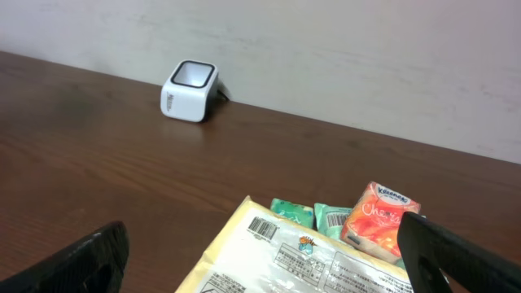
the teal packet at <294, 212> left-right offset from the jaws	0.040 m to the right
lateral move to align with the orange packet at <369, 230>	0.102 m to the right
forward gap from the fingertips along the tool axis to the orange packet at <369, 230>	0.116 m
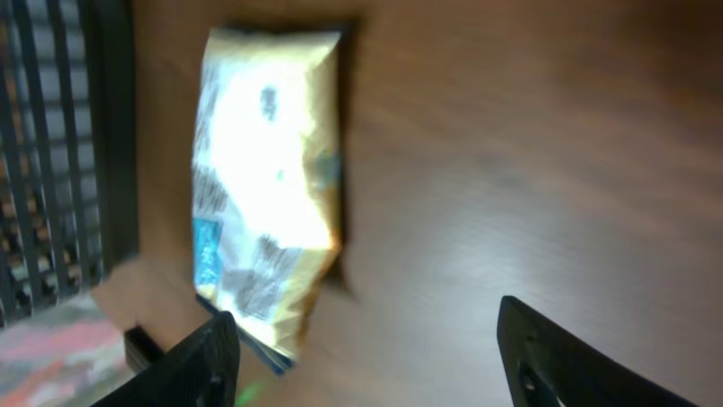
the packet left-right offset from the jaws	0.066 m to the left
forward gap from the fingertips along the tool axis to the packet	0.157 m
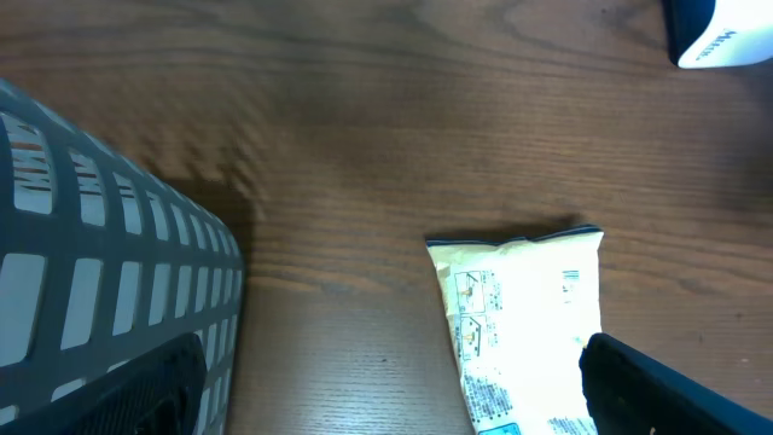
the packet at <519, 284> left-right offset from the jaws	0.096 m to the right
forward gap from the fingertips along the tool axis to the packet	0.166 m
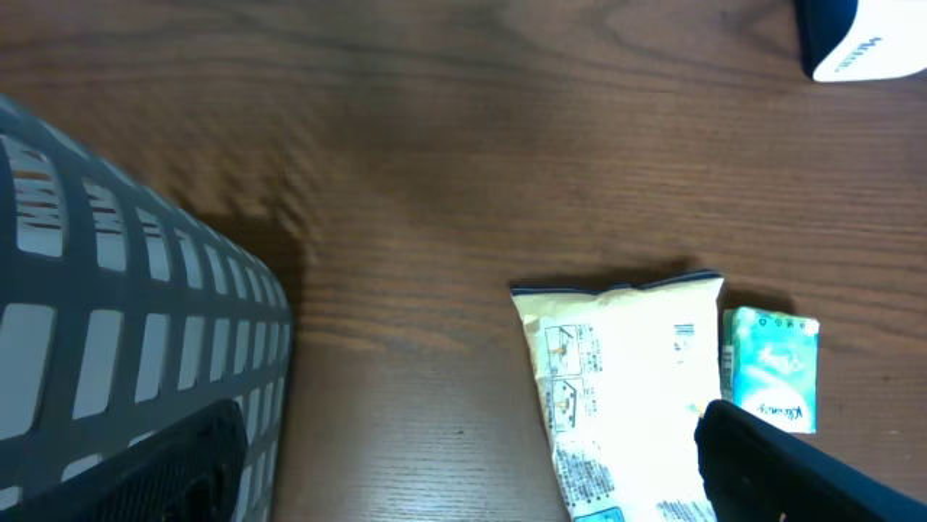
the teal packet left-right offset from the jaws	0.194 m to the right
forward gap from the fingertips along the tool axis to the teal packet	0.176 m
